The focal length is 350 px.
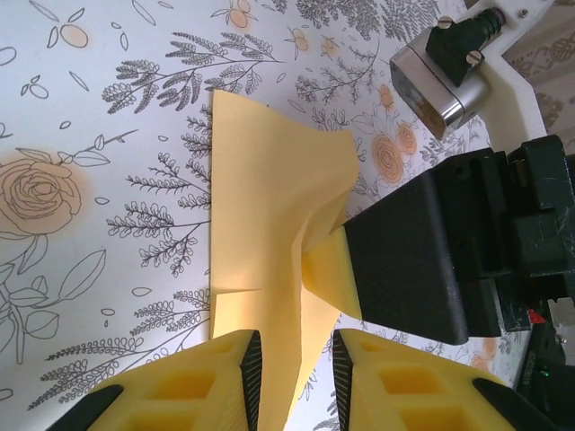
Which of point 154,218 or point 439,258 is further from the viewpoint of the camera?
point 154,218

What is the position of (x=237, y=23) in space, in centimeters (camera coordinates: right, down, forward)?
(-2.9, -10.6, 19.2)

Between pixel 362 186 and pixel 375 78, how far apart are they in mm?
99

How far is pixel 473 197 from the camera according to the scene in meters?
0.122

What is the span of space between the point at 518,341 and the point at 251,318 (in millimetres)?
343

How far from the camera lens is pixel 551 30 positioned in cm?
46.1

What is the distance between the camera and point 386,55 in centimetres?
29.8

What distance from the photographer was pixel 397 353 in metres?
0.074

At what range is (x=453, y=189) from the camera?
0.405 feet

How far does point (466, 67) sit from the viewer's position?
139 mm

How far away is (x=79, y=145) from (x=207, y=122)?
5.8 cm

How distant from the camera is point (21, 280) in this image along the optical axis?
109mm

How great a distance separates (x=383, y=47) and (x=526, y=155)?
223 mm

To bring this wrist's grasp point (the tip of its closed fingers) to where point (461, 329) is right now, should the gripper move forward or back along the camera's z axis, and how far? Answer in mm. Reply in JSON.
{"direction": "forward", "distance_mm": 21}

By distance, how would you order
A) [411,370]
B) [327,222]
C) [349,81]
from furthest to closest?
[349,81] → [327,222] → [411,370]

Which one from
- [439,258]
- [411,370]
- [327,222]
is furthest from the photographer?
[327,222]

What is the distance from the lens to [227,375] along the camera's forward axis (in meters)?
0.067

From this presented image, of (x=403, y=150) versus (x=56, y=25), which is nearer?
(x=56, y=25)

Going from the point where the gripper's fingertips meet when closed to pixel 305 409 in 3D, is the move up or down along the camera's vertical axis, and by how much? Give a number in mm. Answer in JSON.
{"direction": "down", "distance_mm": 61}

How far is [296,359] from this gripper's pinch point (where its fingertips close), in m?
0.079

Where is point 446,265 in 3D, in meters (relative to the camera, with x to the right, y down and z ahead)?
(0.052, 0.016, 0.116)

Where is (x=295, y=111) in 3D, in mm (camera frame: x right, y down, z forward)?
(3, -62, 208)

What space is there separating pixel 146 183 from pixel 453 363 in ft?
0.405

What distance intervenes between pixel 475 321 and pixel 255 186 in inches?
4.42

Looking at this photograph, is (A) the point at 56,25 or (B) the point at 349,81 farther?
(B) the point at 349,81

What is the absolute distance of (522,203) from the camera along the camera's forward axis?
117mm

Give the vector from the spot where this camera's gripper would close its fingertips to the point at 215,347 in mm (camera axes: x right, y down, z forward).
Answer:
(-19, -4, -15)
